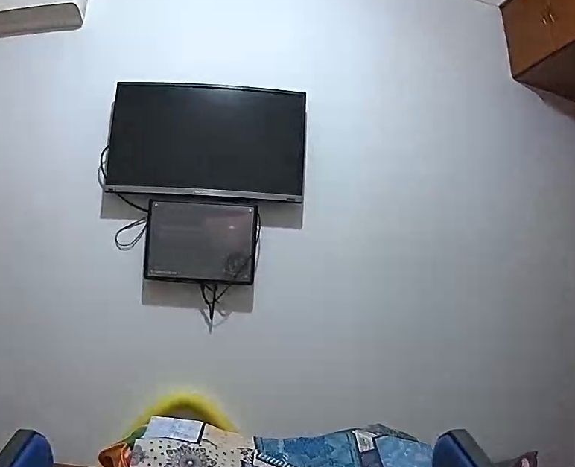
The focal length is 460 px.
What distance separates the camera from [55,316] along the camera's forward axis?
156.5cm

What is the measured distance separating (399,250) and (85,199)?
1250 mm

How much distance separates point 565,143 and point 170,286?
2.053 m

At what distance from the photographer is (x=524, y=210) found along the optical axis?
1951mm

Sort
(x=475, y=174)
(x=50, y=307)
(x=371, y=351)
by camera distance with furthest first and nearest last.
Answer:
(x=475, y=174)
(x=371, y=351)
(x=50, y=307)

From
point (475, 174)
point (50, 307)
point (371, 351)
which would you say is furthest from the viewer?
point (475, 174)

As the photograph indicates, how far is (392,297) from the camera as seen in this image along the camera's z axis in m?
1.795

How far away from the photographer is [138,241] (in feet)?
5.419

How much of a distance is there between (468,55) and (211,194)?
141.2 centimetres

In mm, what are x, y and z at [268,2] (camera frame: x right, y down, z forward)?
(-60, -1026, 1843)

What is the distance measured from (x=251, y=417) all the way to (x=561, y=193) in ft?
5.976

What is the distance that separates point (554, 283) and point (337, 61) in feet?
4.685

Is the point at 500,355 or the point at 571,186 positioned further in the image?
the point at 571,186

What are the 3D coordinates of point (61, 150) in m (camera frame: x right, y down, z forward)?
(-0.875, -0.356, 1.634)

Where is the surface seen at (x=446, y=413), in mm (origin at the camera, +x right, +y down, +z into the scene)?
(709, 751, 1799)

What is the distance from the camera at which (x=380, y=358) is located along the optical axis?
1.764m

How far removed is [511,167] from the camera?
1961 mm

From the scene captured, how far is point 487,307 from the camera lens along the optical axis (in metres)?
1.868

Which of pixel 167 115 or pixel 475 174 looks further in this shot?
pixel 475 174

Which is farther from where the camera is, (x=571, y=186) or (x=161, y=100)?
(x=571, y=186)

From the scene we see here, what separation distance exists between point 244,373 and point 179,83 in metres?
1.141

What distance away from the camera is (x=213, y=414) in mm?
1611

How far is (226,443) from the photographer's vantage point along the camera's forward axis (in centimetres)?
91.9
